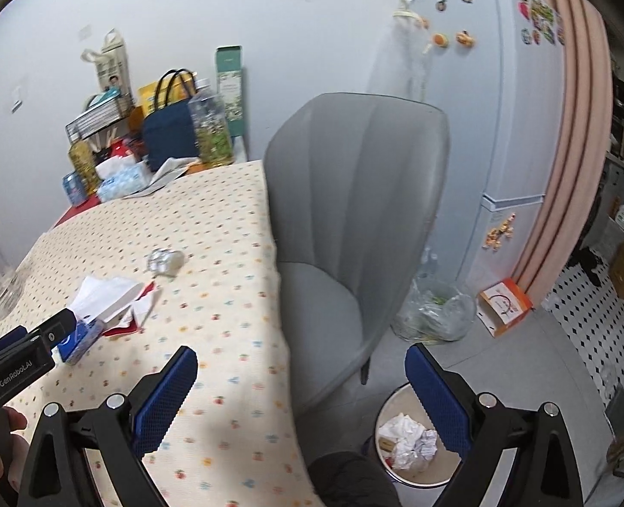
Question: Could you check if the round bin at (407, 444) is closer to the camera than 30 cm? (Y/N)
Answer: N

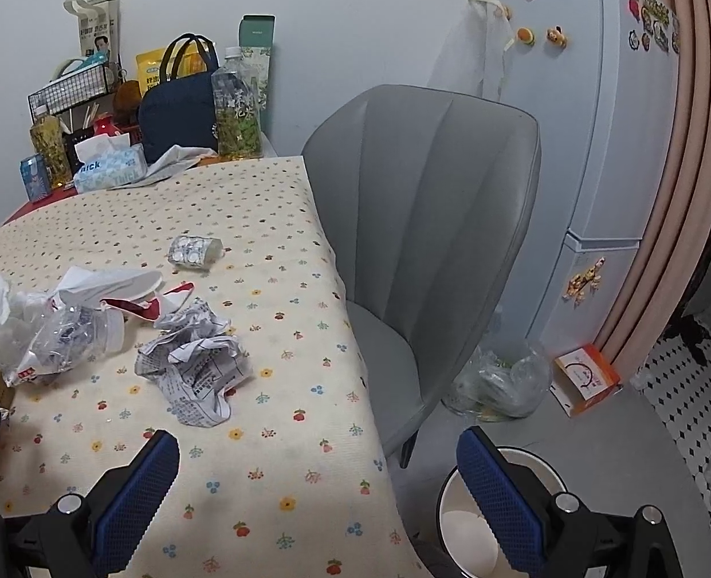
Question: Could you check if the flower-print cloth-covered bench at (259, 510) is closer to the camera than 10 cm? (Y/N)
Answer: N

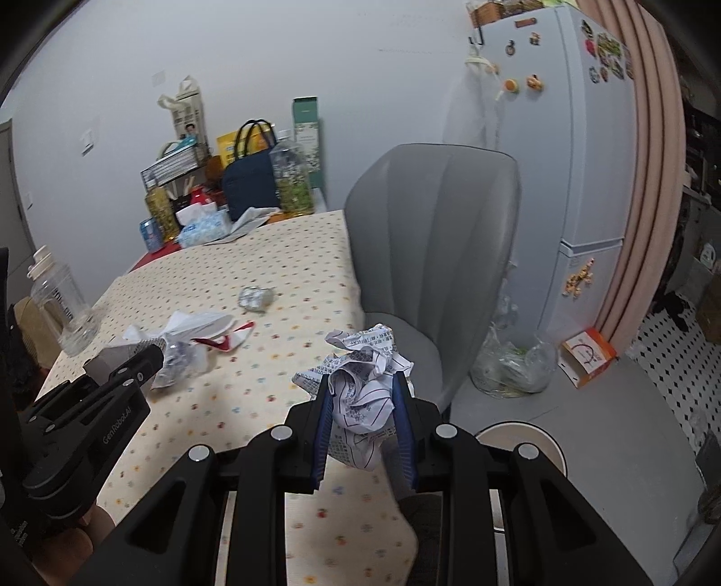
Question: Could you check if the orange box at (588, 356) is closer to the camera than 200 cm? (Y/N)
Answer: Y

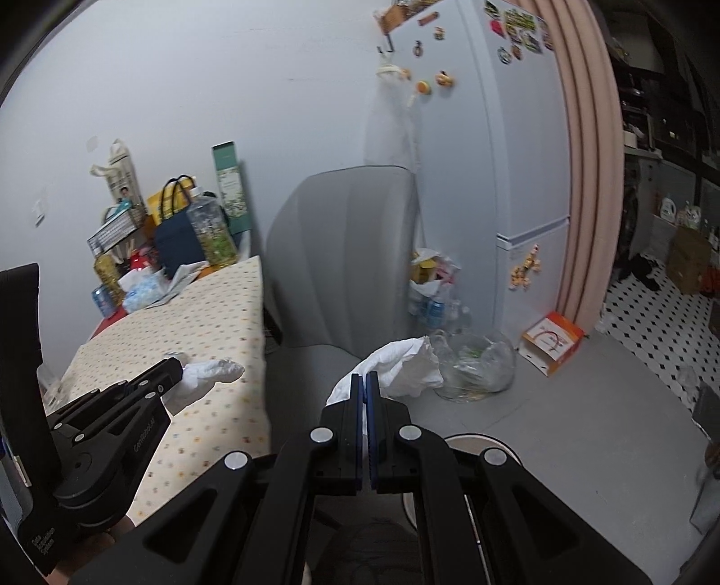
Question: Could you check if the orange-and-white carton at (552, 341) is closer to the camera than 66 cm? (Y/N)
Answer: N

